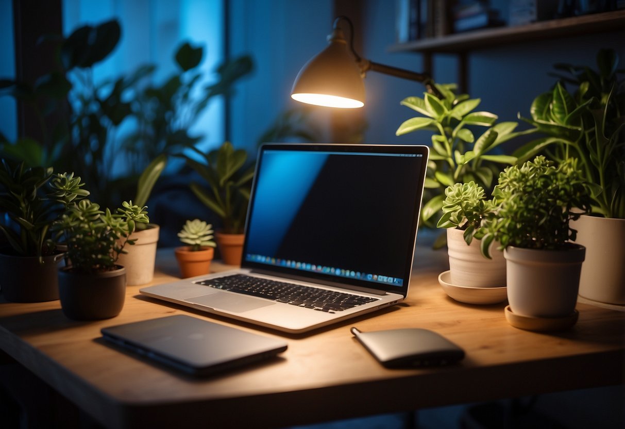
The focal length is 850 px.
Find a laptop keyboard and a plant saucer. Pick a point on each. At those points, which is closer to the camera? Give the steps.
Laptop keyboard: pixel (289, 293), depth ≈ 122.7 cm
Plant saucer: pixel (540, 322), depth ≈ 108.5 cm
Compare the depths: 108.5 < 122.7
Answer: plant saucer
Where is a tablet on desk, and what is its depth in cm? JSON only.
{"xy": [193, 343], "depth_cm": 99.9}
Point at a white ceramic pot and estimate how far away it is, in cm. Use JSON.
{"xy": [543, 281], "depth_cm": 108.0}
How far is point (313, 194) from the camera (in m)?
1.35
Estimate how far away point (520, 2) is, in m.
1.66
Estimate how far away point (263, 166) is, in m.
1.43
